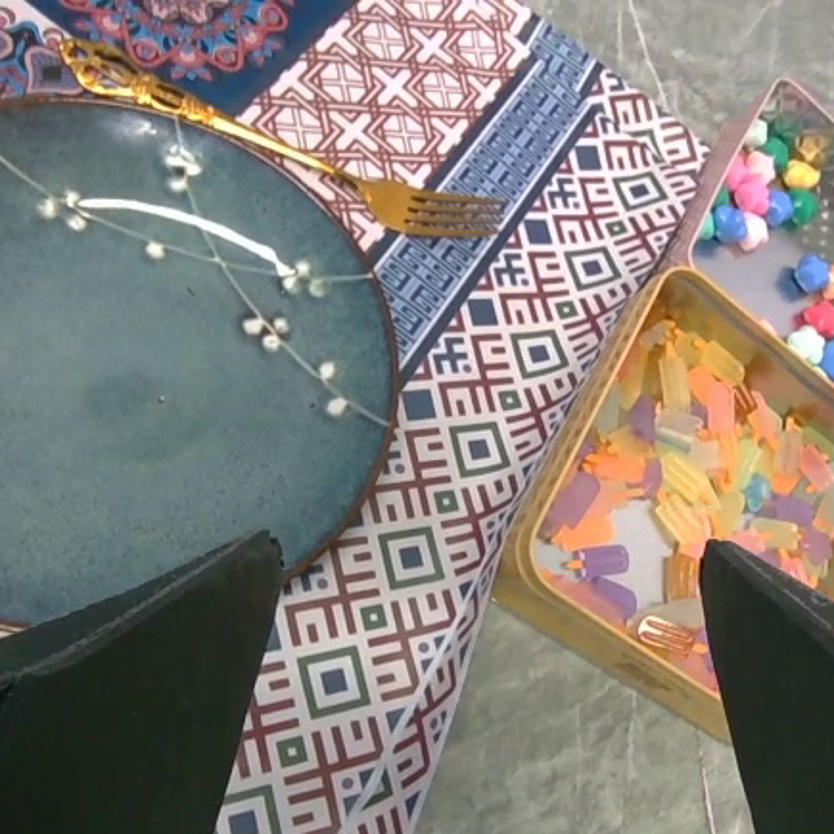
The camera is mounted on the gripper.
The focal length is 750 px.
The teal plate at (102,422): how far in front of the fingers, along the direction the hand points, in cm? 11.2 cm.
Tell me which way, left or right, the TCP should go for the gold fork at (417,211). Left.
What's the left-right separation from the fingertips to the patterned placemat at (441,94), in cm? Left 3.9 cm.
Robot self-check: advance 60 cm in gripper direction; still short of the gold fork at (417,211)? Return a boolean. False
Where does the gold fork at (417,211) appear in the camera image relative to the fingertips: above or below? Above.
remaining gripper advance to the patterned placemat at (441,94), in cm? 32.2 cm.
